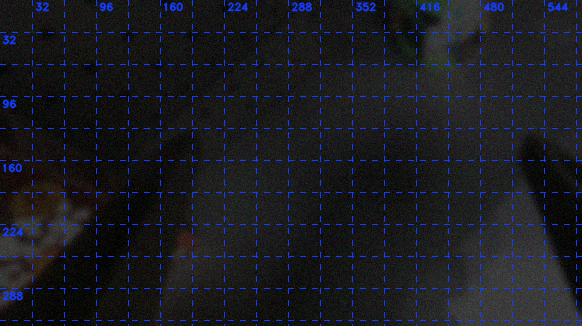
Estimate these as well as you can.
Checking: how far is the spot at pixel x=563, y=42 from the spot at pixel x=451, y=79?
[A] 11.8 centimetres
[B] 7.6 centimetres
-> B
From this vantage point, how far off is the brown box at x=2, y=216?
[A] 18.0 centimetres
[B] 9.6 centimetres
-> A
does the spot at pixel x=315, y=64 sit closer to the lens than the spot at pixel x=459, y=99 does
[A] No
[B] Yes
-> A
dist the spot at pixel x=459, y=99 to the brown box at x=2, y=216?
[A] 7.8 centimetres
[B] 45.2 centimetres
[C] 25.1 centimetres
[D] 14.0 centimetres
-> C
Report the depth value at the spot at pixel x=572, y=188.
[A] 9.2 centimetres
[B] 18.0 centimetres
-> A
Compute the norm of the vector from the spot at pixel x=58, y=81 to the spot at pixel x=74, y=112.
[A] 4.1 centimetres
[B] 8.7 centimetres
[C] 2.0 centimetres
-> C
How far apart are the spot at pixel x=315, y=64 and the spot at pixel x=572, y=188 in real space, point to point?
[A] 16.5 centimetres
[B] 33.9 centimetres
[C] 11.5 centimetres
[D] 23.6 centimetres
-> D
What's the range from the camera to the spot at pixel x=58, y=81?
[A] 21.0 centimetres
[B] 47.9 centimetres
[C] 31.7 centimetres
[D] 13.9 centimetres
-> A
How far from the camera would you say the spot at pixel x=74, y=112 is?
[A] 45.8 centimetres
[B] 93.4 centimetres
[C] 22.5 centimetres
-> C
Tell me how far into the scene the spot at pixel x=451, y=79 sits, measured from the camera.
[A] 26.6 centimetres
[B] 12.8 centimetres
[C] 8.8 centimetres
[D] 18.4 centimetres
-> A
